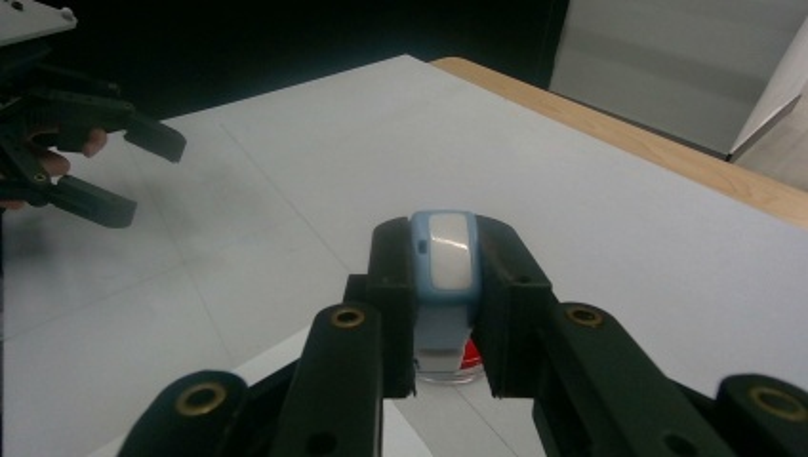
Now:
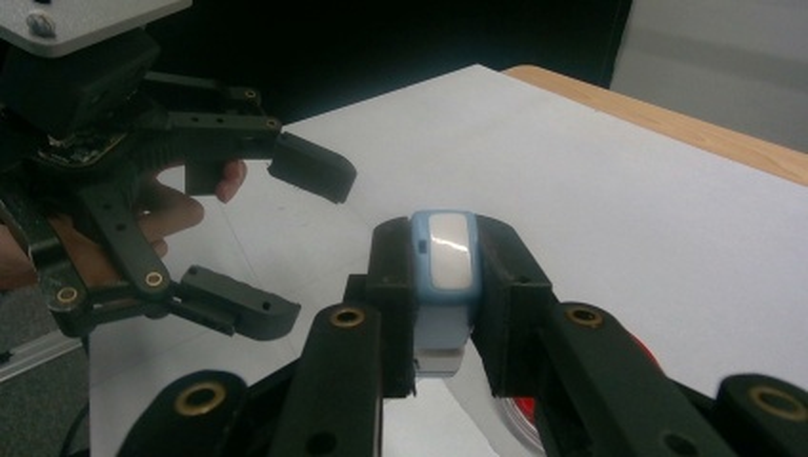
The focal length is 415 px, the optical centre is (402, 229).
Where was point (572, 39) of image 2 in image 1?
[509, 35]
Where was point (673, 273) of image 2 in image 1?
[541, 237]
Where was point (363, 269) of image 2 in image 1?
[270, 237]
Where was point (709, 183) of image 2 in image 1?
[587, 164]
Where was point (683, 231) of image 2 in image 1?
[556, 203]
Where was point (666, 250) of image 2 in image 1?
[539, 219]
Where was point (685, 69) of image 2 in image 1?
[615, 68]
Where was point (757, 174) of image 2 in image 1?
[627, 156]
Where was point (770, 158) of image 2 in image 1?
[645, 145]
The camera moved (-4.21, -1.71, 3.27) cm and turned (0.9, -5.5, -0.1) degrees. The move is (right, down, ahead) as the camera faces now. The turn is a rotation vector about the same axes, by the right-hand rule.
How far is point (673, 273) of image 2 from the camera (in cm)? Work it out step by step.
In image 1: (541, 237)
Lens distortion: small
Corrected for the turn = (541, 237) rotated by (-0.9, 5.5, 0.1) degrees = (587, 244)
Parallax in x = 587 − 673 = -86 px
Pixels from centre = 587 − 402 = 185 px
Depth = (focal length × move right − pixels from centre × move ahead) / parallax = (415 × (-4.21) − 185 × 3.27) / (-86) = (-1747.15 − 604.95) / (-86) = -2352.1 / (-86) = 27.3 cm
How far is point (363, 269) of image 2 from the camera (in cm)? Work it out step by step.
In image 1: (270, 237)
Lens distortion: small
Corrected for the turn = (270, 237) rotated by (-0.9, 5.5, 0.1) degrees = (313, 243)
Parallax in x = 313 − 363 = -50 px
Pixels from centre = 313 − 402 = -89 px
Depth = (focal length × move right − pixels from centre × move ahead) / parallax = (415 × (-4.21) − (-89) × 3.27) / (-50) = (-1747.15 − (-291.03)) / (-50) = -1456.12 / (-50) = 29.1 cm
